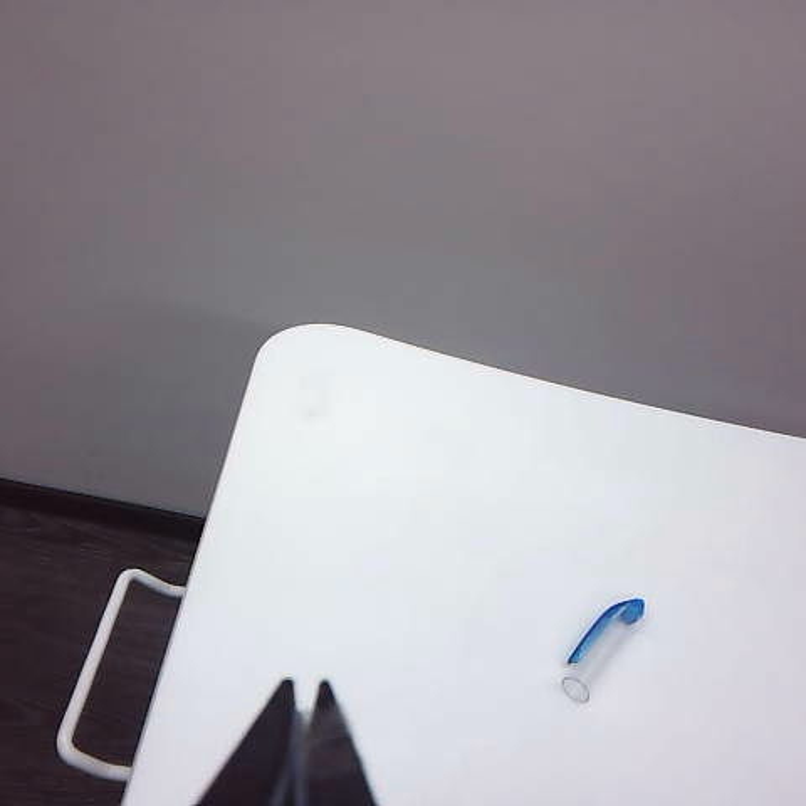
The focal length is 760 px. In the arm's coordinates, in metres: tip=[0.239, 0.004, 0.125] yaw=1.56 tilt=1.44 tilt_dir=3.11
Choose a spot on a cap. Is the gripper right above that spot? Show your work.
Cap: pixel (633, 612)
Where the gripper would land: below the picture
Offset right in the picture ≈ 0.156 m
Offset up in the picture ≈ 0.175 m
Picture right, in the arm's axes = (cos(yaw), sin(yaw)) = (cos(1.56), sin(1.56)) = (0.011, 1.000)
Picture up, in the arm's axes = (-sin(yaw), cos(yaw)) = (-1.000, 0.011)
Move = offset right * picture right + offset up * picture up = 0.156 * (0.011, 1.000) + 0.175 * (-1.000, 0.011) = (-0.173, 0.158) m
Target = tip + move = (0.239, 0.004) + (-0.173, 0.158) = (0.066, 0.162) m
Length of the move = sqrt((-0.173)^2 + 0.158^2) = 0.234 m
Lined up (within 0.02 m)? 0.234 >= 0.02, so no
